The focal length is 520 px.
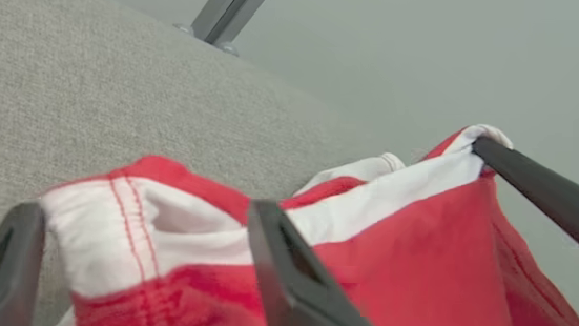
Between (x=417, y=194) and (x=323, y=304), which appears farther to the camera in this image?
(x=417, y=194)

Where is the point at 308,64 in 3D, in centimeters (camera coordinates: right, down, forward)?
(2.4, -13.4, 73.7)

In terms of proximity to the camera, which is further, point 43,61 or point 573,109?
point 573,109

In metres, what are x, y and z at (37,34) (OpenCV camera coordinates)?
(-0.115, -0.060, 0.222)

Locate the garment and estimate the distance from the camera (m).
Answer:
(432, 282), 0.244 m

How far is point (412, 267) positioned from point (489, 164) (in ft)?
0.311

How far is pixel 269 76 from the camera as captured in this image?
38.2 centimetres

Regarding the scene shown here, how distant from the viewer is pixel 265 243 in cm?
9.5

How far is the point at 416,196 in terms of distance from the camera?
0.258 meters

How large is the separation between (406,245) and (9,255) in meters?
0.186

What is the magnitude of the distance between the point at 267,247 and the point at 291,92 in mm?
299

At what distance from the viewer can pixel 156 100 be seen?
0.811ft

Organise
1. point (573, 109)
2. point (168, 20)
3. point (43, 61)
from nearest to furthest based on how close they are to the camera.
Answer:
1. point (43, 61)
2. point (168, 20)
3. point (573, 109)

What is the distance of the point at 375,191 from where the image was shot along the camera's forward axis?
0.784ft

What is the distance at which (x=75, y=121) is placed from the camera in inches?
7.73

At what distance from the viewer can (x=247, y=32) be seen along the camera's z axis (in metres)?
0.674

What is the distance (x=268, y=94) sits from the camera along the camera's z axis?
350mm

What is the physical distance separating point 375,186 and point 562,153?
851 mm
